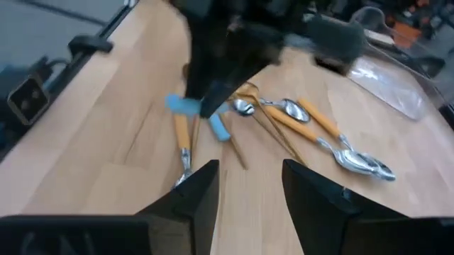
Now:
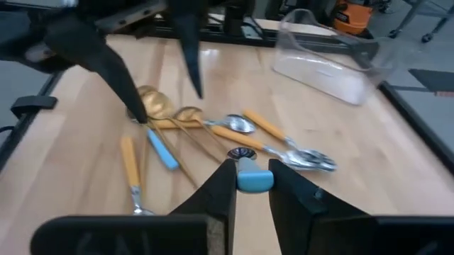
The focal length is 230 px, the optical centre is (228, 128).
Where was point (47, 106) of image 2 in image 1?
[103, 49]
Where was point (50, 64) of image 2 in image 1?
moved
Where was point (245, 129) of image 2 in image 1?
[300, 117]
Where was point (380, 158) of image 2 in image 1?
[438, 179]
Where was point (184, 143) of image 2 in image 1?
[236, 116]
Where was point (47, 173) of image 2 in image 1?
[97, 115]
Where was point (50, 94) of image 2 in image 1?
[108, 38]
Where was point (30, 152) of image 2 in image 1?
[82, 91]
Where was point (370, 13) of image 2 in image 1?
[416, 36]
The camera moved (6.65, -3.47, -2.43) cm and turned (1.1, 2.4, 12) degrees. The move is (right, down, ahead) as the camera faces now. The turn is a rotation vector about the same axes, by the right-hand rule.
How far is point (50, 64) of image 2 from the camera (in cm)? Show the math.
Same point in image 1: it moved, so can't triangulate
Depth ≈ 18.1 cm
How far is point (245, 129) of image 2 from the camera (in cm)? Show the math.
Same point in image 1: (300, 117)
Lens distortion: small
Without the rotation = (300, 117) rotated by (-1.1, -2.4, -12) degrees = (286, 108)
Disparity in x = 286 − 245 = 41 px
Pixels from centre = 286 − 228 = 58 px
Depth = (focal length × move right − pixels from centre × move ahead) ÷ disparity = (230 × 6.65 − 58 × (-2.43)) ÷ 41 = (1529.5 − (-140.94)) ÷ 41 = 1670.44 ÷ 41 = 40.7 cm
